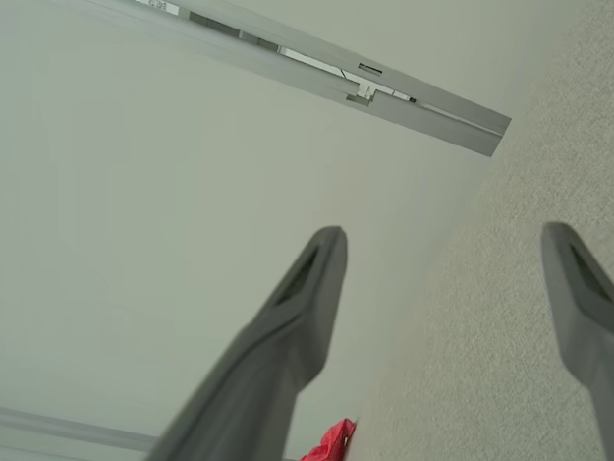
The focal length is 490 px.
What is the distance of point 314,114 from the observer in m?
0.762

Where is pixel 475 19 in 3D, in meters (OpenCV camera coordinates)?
(0.232, -0.297, 0.632)

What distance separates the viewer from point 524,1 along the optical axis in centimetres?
60.4

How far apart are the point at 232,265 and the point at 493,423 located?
0.721 meters

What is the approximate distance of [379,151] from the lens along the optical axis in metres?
0.779

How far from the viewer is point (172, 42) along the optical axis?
0.736 m

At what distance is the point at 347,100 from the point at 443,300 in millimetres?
402

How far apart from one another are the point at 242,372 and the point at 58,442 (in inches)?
55.22

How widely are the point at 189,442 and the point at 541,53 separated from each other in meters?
0.724

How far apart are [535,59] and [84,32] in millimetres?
647

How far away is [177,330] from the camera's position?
1086 millimetres

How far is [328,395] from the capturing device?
1154 mm

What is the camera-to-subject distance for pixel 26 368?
47.92 inches

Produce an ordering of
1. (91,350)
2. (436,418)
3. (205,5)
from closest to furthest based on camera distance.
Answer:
(436,418) → (205,5) → (91,350)

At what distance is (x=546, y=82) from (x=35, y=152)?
813mm

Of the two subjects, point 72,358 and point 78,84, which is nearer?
point 78,84

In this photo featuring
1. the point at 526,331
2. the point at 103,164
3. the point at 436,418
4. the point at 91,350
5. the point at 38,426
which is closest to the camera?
the point at 526,331

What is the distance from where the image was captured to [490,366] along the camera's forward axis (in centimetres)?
31.1

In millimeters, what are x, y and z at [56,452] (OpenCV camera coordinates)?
(-550, 498, 1262)

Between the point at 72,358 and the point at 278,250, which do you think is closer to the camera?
the point at 278,250

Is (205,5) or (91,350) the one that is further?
(91,350)

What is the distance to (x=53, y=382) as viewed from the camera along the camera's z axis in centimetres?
123.6

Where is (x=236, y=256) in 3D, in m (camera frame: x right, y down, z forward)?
(-0.123, 0.046, 0.951)
